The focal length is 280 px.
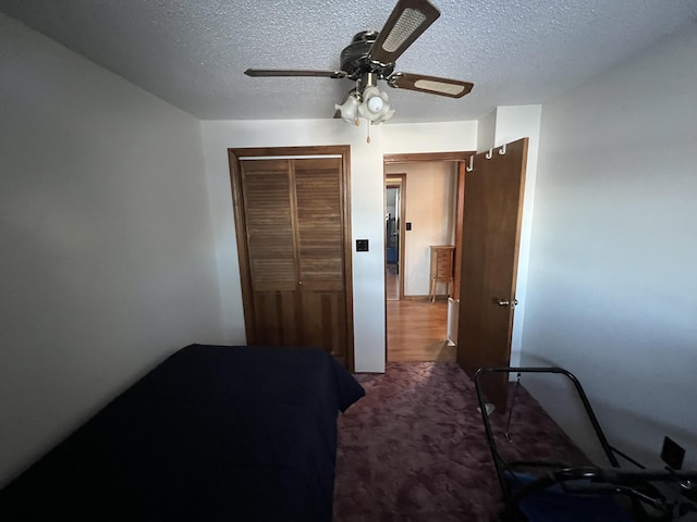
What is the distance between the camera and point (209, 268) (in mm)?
2342

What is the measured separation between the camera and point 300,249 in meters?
2.47

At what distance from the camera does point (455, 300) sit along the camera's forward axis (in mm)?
3055

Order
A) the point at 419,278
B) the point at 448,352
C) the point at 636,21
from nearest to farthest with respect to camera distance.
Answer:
the point at 636,21 < the point at 448,352 < the point at 419,278

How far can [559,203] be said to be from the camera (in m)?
1.85

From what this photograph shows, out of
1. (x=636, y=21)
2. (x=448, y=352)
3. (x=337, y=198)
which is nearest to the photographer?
(x=636, y=21)

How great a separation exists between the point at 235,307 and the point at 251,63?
6.35 ft

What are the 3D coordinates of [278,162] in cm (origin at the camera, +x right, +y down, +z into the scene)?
(-60, -84, 234)

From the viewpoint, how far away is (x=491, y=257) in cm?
207

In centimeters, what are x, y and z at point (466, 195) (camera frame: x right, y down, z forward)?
(102, -57, 238)

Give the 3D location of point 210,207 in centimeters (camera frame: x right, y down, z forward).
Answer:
(-119, -46, 237)

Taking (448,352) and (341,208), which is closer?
(341,208)

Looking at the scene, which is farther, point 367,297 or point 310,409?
point 367,297

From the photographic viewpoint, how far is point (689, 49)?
113 centimetres

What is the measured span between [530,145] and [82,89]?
272 cm

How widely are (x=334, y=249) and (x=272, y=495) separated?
5.93ft

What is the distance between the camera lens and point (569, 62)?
139cm

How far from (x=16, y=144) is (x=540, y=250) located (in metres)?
2.86

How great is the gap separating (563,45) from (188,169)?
233cm

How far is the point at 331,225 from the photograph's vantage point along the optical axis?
2424mm

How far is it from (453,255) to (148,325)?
397 centimetres

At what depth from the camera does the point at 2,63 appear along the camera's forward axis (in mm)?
982

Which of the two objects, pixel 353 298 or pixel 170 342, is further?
pixel 353 298
